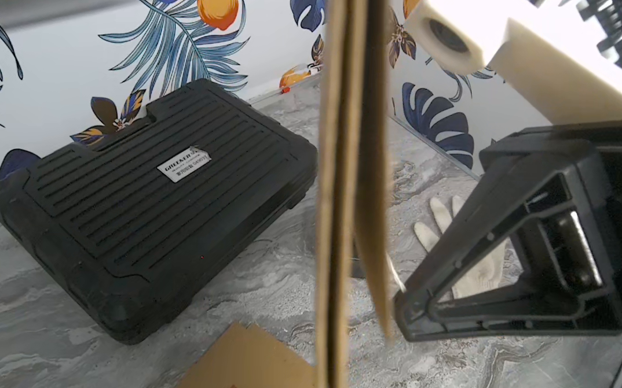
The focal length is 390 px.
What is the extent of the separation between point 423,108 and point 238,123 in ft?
1.374

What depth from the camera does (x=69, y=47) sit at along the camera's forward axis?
21.09 inches

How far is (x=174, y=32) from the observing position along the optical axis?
24.75 inches

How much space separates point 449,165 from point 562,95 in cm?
62.0

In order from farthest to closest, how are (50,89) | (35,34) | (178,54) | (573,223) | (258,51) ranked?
(258,51), (178,54), (50,89), (35,34), (573,223)

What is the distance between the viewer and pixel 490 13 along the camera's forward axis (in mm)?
127

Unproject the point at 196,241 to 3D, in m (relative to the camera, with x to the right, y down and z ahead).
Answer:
(-0.137, 0.055, 0.474)

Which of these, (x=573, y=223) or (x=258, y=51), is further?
(x=258, y=51)

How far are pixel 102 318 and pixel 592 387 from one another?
0.599m

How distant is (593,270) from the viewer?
0.440 feet

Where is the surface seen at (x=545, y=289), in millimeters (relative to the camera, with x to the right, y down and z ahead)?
(93, 35, 148)

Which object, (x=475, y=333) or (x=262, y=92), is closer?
(x=475, y=333)

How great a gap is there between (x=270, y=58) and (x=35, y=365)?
0.608m

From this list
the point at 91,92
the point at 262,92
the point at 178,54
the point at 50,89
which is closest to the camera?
the point at 50,89

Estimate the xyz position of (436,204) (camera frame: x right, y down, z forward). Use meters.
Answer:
(0.219, 0.017, 0.661)

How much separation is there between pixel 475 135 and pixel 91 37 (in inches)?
26.09

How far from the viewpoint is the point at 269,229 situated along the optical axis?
592 millimetres

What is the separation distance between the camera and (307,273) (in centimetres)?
54.7

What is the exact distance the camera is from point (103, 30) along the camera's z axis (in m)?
0.555

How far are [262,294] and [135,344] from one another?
0.521ft

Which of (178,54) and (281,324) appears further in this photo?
(178,54)

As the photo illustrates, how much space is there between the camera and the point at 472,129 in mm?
763

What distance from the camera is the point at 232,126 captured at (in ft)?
2.034
